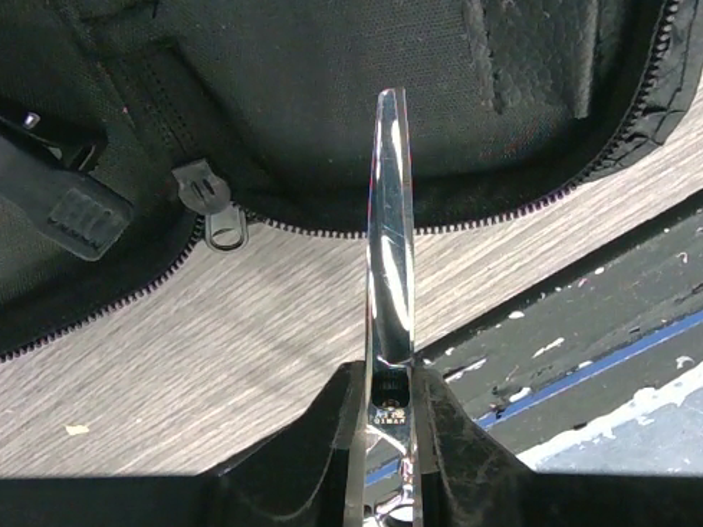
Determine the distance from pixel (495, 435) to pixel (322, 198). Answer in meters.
around 0.18m

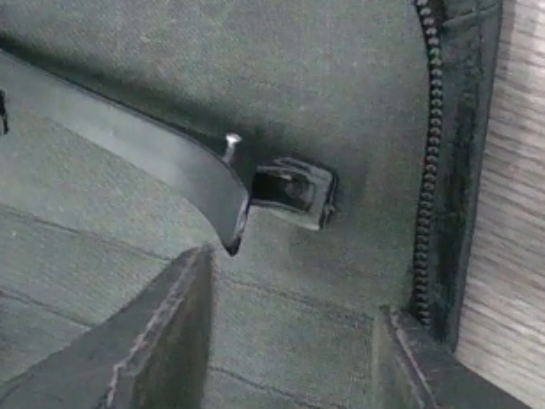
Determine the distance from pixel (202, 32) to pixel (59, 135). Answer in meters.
around 0.05m

